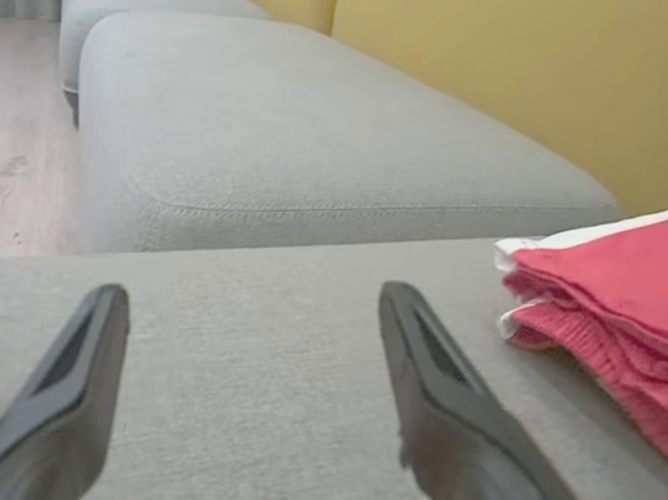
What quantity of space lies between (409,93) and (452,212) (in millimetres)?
351

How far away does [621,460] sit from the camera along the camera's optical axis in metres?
0.253

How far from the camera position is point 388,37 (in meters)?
1.316

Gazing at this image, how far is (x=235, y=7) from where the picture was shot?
1.731m

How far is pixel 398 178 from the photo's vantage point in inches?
24.72

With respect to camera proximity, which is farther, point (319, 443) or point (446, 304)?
point (446, 304)

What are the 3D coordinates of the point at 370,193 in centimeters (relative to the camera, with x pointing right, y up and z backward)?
(3.3, 5.2, -60.5)

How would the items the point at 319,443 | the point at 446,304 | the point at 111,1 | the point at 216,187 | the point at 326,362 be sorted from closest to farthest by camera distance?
the point at 319,443, the point at 326,362, the point at 446,304, the point at 216,187, the point at 111,1

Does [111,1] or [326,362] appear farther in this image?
[111,1]

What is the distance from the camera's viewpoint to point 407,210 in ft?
1.995

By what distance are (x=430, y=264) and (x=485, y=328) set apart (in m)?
0.079

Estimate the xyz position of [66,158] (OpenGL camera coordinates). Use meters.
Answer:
(-0.639, 0.219, -1.459)

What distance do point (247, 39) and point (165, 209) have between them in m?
0.679

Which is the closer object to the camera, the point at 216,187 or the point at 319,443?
the point at 319,443

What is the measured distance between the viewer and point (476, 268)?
1.307 ft

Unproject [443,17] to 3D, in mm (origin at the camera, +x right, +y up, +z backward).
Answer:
(188, 404, -1140)

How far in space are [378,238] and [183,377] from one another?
1.182ft

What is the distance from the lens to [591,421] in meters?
0.271

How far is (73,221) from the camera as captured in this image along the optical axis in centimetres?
117.1

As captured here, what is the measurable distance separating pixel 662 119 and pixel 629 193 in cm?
8.9

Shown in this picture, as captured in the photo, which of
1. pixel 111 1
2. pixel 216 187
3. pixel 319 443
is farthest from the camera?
pixel 111 1

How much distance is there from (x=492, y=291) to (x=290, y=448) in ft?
0.600

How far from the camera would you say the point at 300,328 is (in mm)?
304
